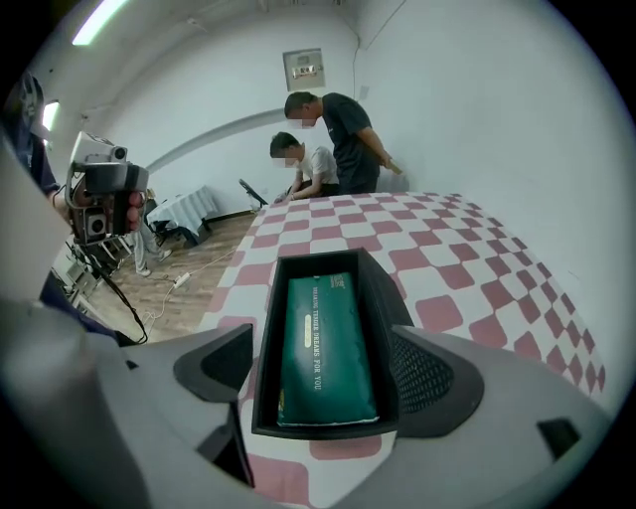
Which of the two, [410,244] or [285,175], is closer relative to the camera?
[410,244]

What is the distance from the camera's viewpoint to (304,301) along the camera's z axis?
16.5 centimetres

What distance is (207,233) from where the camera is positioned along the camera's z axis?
2.127 meters

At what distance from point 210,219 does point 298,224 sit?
2959mm

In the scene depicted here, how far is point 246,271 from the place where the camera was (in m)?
0.337

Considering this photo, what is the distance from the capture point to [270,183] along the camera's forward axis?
221.0 centimetres

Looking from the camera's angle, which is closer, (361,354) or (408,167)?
(361,354)

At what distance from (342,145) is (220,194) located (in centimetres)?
235.9

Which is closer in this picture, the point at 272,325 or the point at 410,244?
the point at 272,325

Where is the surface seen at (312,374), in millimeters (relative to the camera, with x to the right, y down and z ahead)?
(-4, 104, 107)

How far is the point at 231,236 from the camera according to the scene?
6.709ft

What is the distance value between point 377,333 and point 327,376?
65 millimetres

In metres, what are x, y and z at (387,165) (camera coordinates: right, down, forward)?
(0.494, -0.617, 0.919)

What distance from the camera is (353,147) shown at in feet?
2.622

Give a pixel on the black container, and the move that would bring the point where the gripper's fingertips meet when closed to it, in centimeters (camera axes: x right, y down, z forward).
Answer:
(392,298), offset (9.3, 0.0, 5.1)

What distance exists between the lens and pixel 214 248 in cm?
186.4

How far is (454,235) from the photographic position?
35.0 cm

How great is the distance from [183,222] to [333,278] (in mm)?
2440
